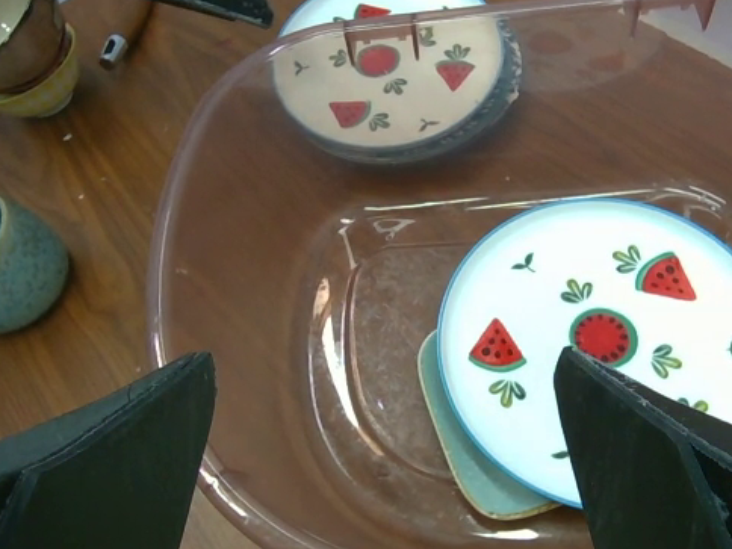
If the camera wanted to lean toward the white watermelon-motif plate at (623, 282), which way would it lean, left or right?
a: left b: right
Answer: b
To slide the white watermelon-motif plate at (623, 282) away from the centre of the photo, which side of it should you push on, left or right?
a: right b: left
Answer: b
